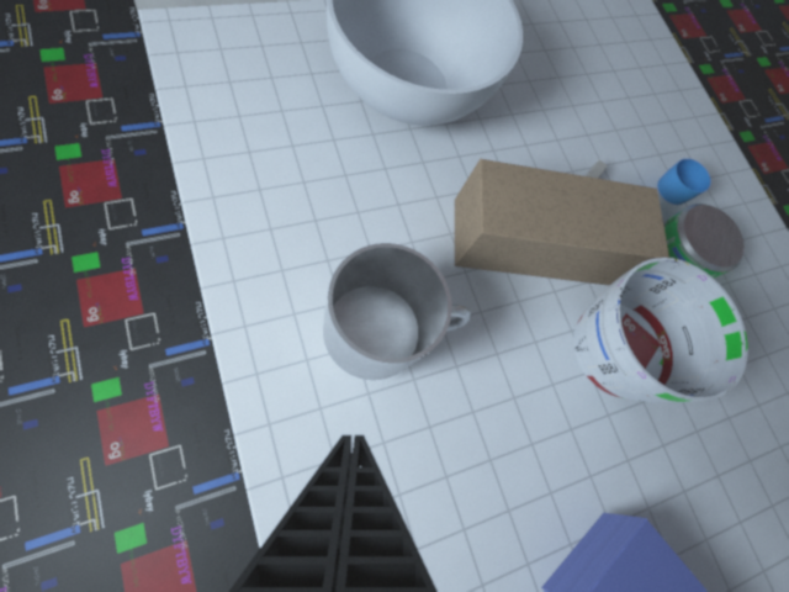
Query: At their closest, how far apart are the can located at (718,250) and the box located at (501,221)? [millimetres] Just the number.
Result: 60
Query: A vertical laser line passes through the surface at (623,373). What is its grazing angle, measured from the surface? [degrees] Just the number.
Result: 5
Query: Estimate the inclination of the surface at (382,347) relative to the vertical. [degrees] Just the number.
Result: 90
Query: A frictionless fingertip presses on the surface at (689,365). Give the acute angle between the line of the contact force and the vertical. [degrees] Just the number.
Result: 79
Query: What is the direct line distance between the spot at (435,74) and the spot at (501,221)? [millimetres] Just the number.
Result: 242
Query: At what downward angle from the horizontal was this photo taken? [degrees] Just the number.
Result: 67
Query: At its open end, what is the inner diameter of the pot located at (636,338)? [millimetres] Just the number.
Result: 124
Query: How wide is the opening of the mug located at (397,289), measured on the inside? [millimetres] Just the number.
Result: 91
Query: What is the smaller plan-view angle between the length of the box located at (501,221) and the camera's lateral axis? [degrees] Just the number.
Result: 2
